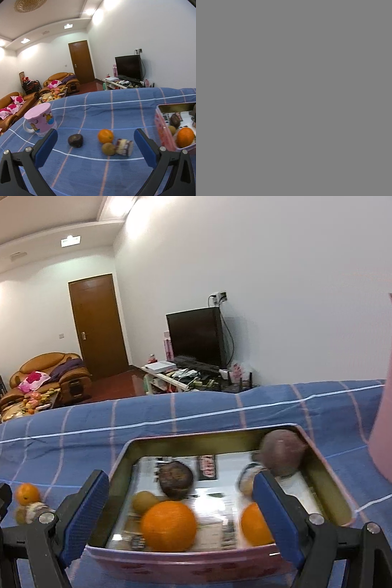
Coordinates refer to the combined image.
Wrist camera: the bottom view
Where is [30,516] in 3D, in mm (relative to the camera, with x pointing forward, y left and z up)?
(153, 170, -125)

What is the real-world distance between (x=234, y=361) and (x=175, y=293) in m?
1.078

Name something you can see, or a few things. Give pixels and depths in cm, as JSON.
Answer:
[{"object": "pink tin box", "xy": [195, 565], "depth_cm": 10.8}, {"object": "kiwi", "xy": [144, 501], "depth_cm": 18.7}]

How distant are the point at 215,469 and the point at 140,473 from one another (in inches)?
3.57

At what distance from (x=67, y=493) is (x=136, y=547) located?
13.5 centimetres

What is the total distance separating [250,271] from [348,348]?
0.785 metres

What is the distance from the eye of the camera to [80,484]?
0.242 meters

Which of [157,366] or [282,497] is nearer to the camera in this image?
[282,497]

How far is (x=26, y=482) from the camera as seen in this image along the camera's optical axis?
0.790ft

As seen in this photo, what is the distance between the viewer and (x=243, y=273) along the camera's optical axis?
52.27 inches

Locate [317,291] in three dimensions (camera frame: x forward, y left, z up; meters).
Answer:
(0.928, -0.627, 0.528)

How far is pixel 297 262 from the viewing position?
960mm

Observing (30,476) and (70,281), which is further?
(70,281)

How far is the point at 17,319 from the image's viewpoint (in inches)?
117.70

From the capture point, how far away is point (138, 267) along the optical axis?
2.829m

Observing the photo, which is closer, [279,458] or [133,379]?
[279,458]

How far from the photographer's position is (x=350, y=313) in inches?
31.90

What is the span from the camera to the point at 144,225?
2.304m
